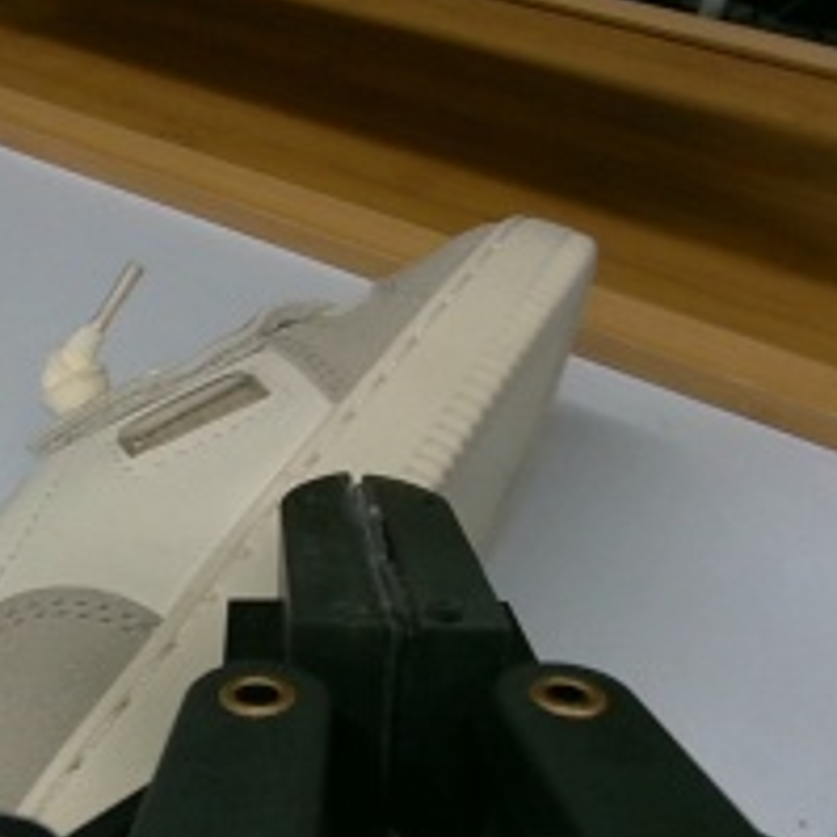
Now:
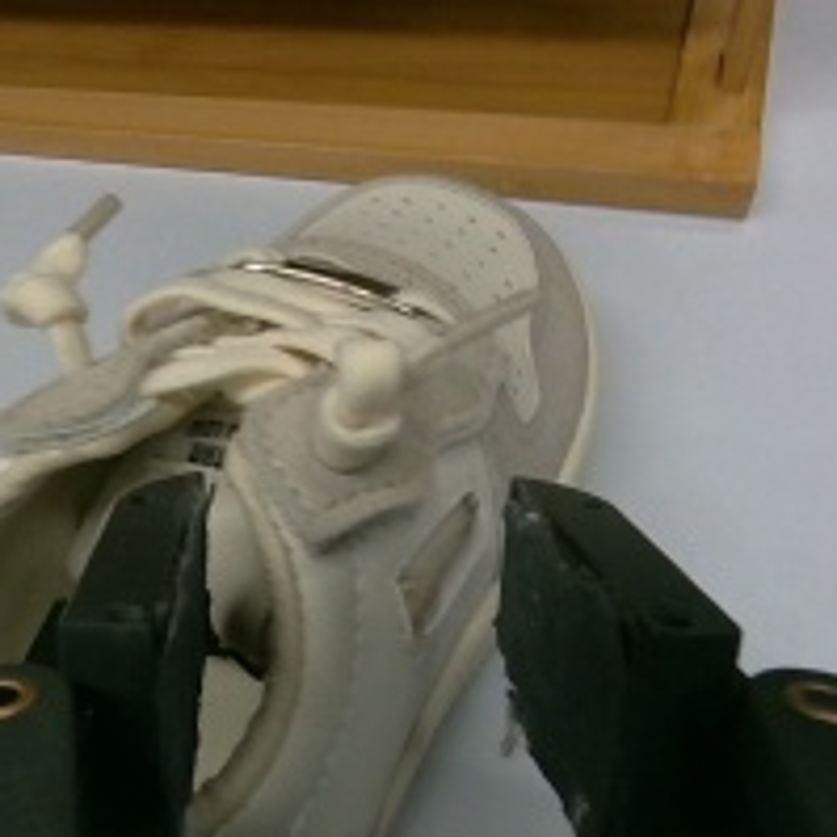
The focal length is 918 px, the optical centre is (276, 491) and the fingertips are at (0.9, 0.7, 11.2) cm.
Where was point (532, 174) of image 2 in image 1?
[776, 404]
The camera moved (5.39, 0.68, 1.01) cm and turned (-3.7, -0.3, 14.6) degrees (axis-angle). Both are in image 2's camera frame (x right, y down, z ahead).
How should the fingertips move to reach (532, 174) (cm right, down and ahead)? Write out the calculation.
Same point in image 1: (776, 404)
Lens distortion: small
Without the rotation = (776, 404) rotated by (3.7, 0.3, -14.6) degrees = (742, 218)
Shift in x = 742 − 532 = 210 px
Pixels from centre = 742 − 276 = 466 px
Depth = (focal length × move right − pixels from centre × move ahead) ÷ shift = (918 × 5.39 − 466 × 1.01) ÷ 210 = (4948.02 − 470.66) ÷ 210 = 4477.36 ÷ 210 = 21.3 cm
Right of the camera = (x − centre x) × depth ÷ focal length = (532 − 276) × 21.3 ÷ 918 = 5.9 cm
Down from the camera = (y − centre y) × depth ÷ focal length = (174 − 491) × 21.3 ÷ 918 = -7.4 cm
Offset = (right, down, depth) − fingertips = (5.9, -7.4, 21.3) − (0.9, 0.7, 11.2) = (5.0, -8.1, 10.1) cm
Between the fingers? no
